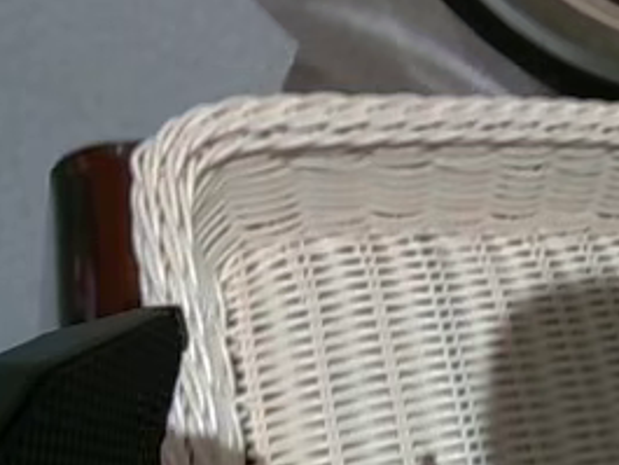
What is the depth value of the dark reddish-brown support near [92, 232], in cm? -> ~32.6 centimetres.
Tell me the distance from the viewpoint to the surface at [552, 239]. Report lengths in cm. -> ~37.2 centimetres.
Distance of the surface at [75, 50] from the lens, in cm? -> ~73.0 centimetres.
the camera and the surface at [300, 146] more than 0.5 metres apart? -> No.
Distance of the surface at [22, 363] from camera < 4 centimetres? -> No.
